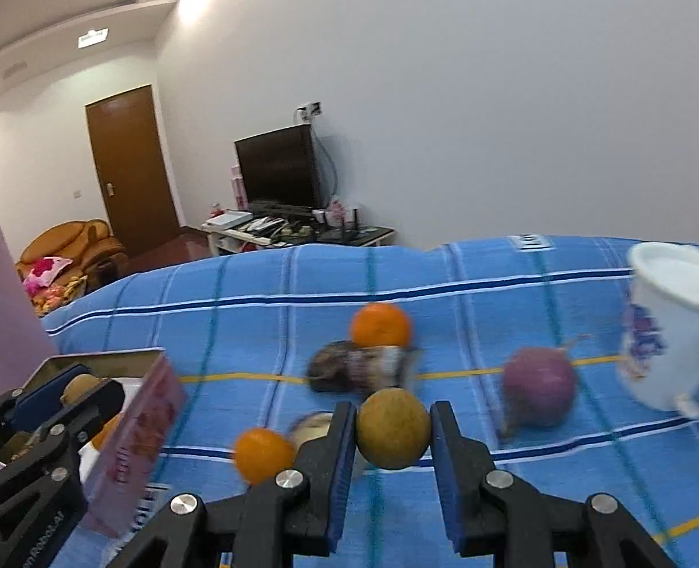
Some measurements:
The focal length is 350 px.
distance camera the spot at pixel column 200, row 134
111.9 in

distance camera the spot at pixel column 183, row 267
14.9 in

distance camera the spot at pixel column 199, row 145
116.3 in

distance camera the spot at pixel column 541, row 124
36.8 in

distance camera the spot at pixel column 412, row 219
59.6 in

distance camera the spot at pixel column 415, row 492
6.5 in

